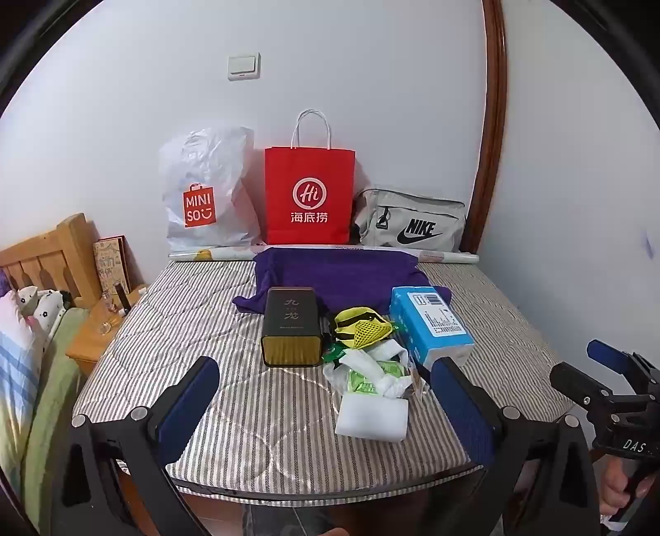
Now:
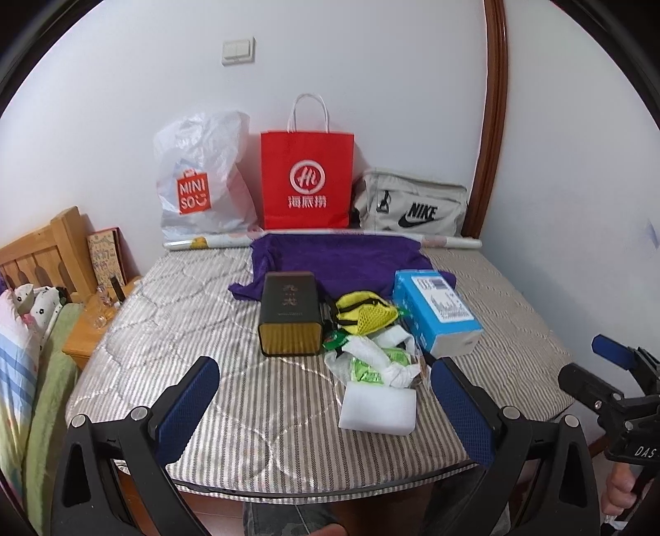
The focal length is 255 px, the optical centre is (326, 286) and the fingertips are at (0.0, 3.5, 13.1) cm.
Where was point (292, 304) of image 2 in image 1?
[294, 318]
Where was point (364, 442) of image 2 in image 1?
[358, 448]
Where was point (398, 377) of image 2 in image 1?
[391, 388]
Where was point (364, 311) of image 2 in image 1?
[361, 325]
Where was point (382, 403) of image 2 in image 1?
[376, 412]
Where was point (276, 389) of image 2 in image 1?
[277, 397]
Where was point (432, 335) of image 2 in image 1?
[425, 349]
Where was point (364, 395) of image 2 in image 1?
[359, 404]
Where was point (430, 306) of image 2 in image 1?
[424, 322]
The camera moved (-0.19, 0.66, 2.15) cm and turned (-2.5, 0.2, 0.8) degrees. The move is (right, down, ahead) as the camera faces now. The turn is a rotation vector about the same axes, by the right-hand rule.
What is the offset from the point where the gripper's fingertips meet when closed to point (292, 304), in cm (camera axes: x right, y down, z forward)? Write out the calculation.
In image 1: (294, 318)
Lens distortion: small
Without the rotation = (294, 318) rotated by (2.5, -0.2, -0.8) degrees = (294, 307)
Shift in y = 307 - 304 = 3 px, too small to triangulate
Estimated depth ≈ 32.7 cm
Right of the camera = (x - centre x) * depth / focal length = (292 - 326) * 32.7 / 255 = -4.4 cm
Down from the camera = (y - centre y) * depth / focal length = (304 - 286) * 32.7 / 255 = 2.3 cm
Offset = (right, down, depth) - fingertips = (-4.4, 2.3, 32.7) - (0.0, 3.5, 13.1) = (-4.4, -1.2, 19.6) cm
Would the fingertips close on that exact spot? no
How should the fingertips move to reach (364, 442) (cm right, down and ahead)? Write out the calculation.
In image 1: (358, 448)
Lens distortion: too large to triangulate
Estimated depth ≈ 23.7 cm
Right of the camera ≈ 4.1 cm
Down from the camera ≈ 17.0 cm
Offset = (right, down, depth) - fingertips = (4.1, 17.0, 23.7) - (0.0, 3.5, 13.1) = (4.1, 13.5, 10.6) cm
Would the fingertips close on that exact spot? no
